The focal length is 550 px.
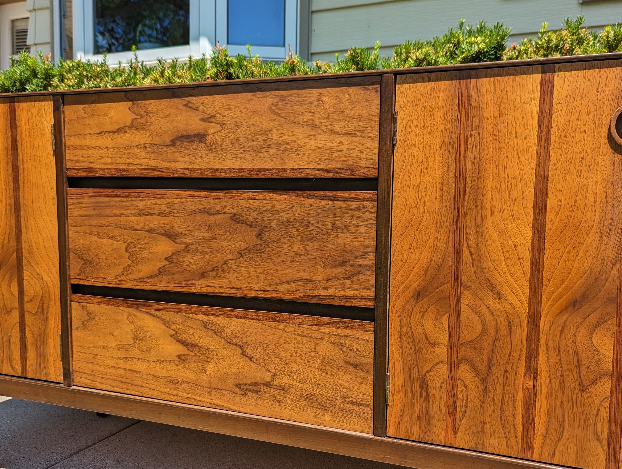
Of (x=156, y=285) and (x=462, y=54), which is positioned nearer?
(x=156, y=285)

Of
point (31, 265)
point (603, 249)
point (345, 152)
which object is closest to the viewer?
point (603, 249)

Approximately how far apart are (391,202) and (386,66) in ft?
3.01

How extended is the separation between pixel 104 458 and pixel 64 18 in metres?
3.33

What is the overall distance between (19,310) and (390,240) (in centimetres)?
115

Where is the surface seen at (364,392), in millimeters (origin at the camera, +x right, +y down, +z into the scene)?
(127, 372, 1287)

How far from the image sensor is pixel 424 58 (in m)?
1.93

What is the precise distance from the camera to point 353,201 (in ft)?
4.20

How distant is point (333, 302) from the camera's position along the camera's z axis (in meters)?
1.31

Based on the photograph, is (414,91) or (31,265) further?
(31,265)

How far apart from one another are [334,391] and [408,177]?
53 cm

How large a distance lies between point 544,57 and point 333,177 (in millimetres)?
537

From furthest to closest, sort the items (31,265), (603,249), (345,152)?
(31,265) → (345,152) → (603,249)

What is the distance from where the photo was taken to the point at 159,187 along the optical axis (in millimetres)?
1484

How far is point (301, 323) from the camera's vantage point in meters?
1.34

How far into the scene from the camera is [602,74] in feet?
3.50

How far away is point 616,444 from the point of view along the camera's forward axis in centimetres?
108

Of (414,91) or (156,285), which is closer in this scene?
(414,91)

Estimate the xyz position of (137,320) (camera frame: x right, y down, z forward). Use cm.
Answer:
(-48, 24, 151)

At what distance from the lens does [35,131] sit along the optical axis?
1602mm

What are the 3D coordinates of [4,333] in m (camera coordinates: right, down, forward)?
(-0.94, 0.30, 1.68)

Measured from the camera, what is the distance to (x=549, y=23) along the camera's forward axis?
9.68 feet

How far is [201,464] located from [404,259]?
118 centimetres
